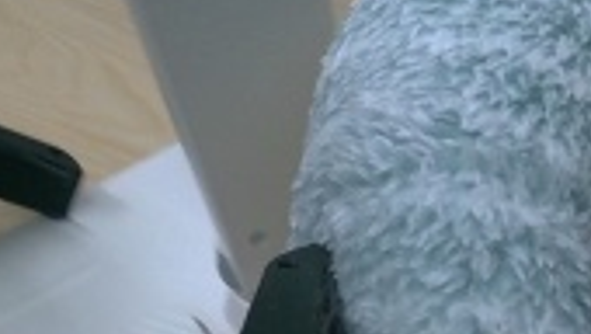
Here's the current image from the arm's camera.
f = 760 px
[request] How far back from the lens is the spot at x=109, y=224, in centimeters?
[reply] 26.8
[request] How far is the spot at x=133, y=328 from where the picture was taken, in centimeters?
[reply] 22.7
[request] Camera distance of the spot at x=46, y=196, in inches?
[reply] 10.5
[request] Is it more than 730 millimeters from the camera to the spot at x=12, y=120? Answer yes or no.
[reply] No.
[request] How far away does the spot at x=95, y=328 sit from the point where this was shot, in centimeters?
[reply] 23.2
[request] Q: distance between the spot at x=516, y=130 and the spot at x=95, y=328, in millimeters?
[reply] 175
